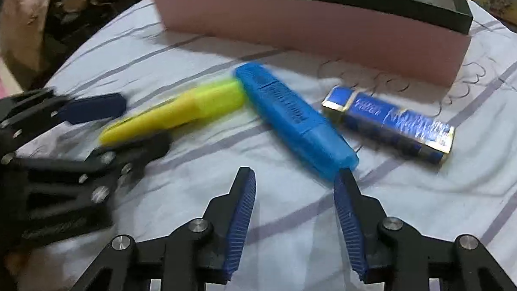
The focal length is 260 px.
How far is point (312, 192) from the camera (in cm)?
12.9
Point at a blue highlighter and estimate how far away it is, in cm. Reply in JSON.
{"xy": [309, 133], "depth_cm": 13.6}
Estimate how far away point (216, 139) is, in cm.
15.4
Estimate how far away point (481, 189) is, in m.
0.12
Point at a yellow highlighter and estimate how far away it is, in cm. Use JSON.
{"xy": [211, 100], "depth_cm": 15.8}
